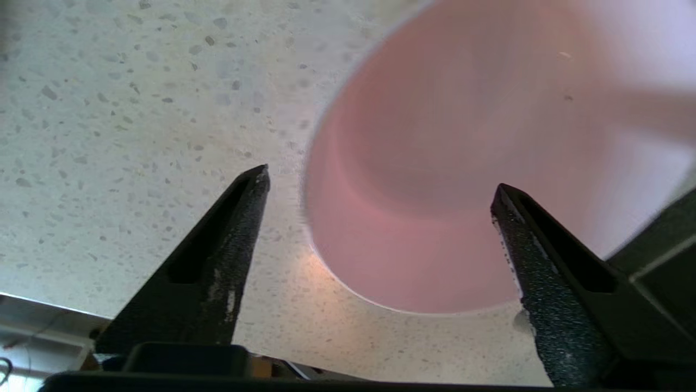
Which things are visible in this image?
A pink bowl-like container, a speckled countertop and black gripper jaws.
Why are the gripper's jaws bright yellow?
They are not yellow; the jaws are black.
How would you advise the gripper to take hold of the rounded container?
Pinch its rim gently between the jaws.
Are the camera and the spot at x=179, y=141 separated by more than 6 centimetres? Return JSON.
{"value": true}
